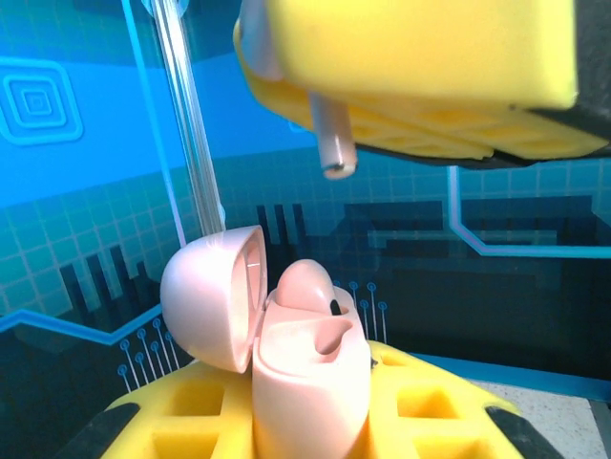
What's the z-distance of the surface at 123,404 from the camera?
6.4 cm.
What's the z-distance of the surface at 392,367 from the camera?
7.6 cm.
What's the z-distance of the surface at 206,230 from the camera?
81.5 cm.
What's the z-distance of the surface at 25,49 from the camera?
51.6 cm.
What's the z-distance of the surface at 475,252 from the camera?
61.3 cm.
What's the z-distance of the surface at 67,107 from the camera?
56.4 cm.
How far would I have to move to get from the surface at 458,238 to the surface at 475,252 in a straight line?
3.6 cm.
